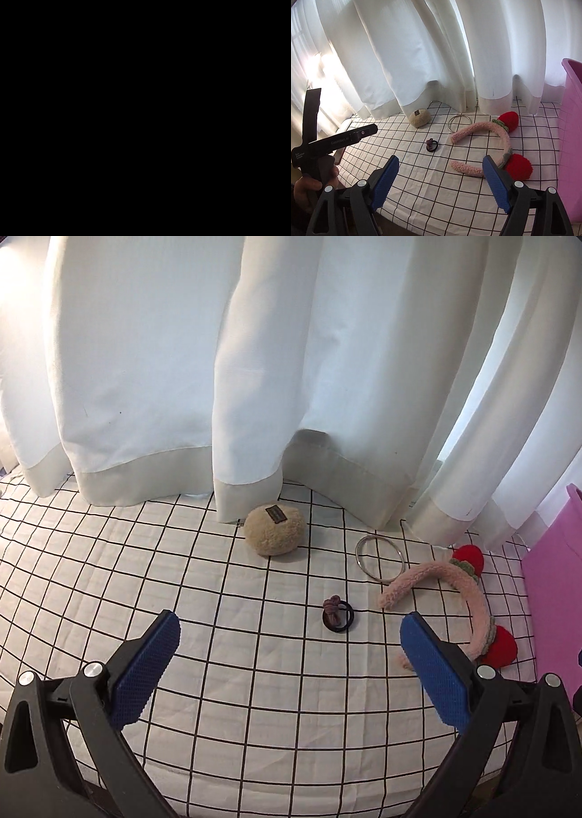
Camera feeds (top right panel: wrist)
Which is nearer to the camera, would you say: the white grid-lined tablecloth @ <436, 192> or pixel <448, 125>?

The white grid-lined tablecloth @ <436, 192>.

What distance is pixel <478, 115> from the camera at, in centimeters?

37.9 cm.

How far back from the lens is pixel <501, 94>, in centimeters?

29.5 cm.

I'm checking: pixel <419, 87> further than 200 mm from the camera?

Yes.

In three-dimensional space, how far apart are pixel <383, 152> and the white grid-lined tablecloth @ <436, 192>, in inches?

9.6 in.

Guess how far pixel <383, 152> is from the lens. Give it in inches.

16.1 in.

